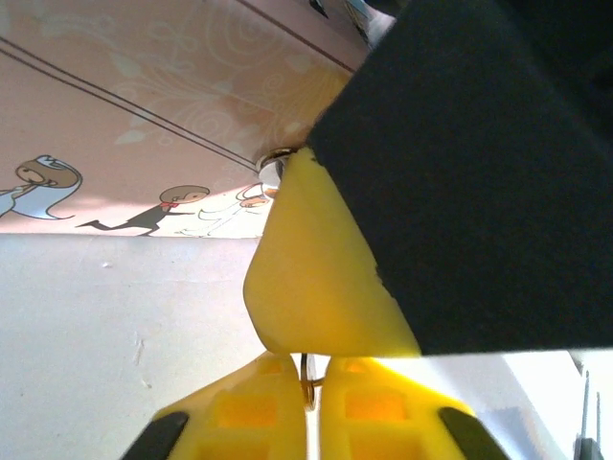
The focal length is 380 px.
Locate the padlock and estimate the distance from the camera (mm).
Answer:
[273, 172], 102 mm

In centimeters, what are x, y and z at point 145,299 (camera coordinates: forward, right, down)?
(11.5, -5.0, 2.2)

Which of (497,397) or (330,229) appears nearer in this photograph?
(330,229)

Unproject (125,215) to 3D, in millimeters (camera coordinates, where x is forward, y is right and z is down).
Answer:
(106, -51, -4)

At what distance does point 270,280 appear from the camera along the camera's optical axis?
75 mm

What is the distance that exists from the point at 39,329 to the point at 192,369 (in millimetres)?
44

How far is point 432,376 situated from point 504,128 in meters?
0.208

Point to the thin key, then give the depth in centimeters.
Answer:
[308,386], 7.3 centimeters

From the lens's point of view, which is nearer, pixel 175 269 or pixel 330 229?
pixel 330 229

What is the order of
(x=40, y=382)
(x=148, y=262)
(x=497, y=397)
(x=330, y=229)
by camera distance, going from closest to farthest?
(x=330, y=229)
(x=40, y=382)
(x=148, y=262)
(x=497, y=397)

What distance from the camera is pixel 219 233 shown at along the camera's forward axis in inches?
5.62

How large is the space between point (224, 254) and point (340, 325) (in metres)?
0.091

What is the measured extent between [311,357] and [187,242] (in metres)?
0.072

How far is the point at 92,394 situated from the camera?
9.5cm

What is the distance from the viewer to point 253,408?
0.069m

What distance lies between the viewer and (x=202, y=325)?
4.96 inches

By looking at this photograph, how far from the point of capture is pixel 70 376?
9.3 centimetres

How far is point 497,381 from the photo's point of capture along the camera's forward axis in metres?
0.291

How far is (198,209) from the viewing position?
11.6 cm
